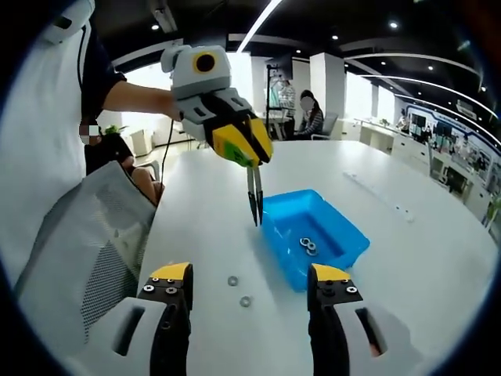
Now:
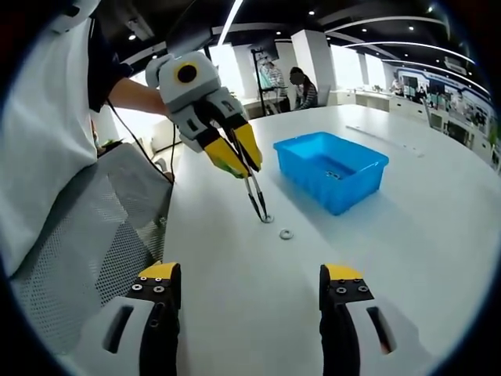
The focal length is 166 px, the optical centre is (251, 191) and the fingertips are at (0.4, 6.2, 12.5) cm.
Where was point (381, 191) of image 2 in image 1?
[355, 268]
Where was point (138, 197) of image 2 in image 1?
[120, 220]
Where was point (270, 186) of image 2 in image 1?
[244, 239]
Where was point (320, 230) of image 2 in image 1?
[278, 304]
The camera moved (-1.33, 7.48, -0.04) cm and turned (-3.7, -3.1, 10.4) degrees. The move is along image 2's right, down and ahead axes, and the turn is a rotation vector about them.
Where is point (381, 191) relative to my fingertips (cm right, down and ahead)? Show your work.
Match in image 1: (355, 268)
Lens distortion: too large to triangulate
Depth ≈ 19.7 cm
Right of the camera ≈ 20.0 cm
Down from the camera ≈ -0.1 cm
Offset = (right, down, depth) − fingertips = (20.0, -0.1, 19.7) − (0.4, 6.2, 12.5) = (19.6, -6.3, 7.2) cm
Would the fingertips close on that exact spot? no
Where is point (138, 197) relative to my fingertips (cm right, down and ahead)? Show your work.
Match in image 1: (120, 220)
Lens distortion: too large to triangulate
Depth ≈ 26.6 cm
Right of the camera ≈ -21.7 cm
Down from the camera ≈ 1.0 cm
Offset = (right, down, depth) − fingertips = (-21.7, 1.0, 26.6) − (0.4, 6.2, 12.5) = (-22.1, -5.2, 14.1) cm
Would the fingertips close on that exact spot? no
